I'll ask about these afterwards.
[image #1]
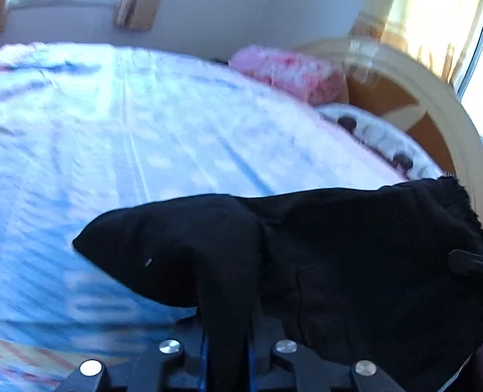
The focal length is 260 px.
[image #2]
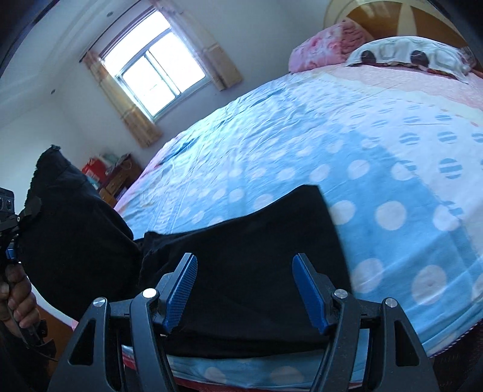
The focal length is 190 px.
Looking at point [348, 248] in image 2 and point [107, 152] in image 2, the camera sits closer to point [348, 248] in image 2.
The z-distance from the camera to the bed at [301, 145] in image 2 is 30.0 centimetres.
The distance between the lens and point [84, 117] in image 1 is 31.8 centimetres.
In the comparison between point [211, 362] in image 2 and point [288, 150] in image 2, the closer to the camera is point [211, 362] in image 2.
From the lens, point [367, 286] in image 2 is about 11.2 centimetres away.
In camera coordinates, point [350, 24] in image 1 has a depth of 140.1 centimetres.
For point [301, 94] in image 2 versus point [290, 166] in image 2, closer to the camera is point [290, 166] in image 2.
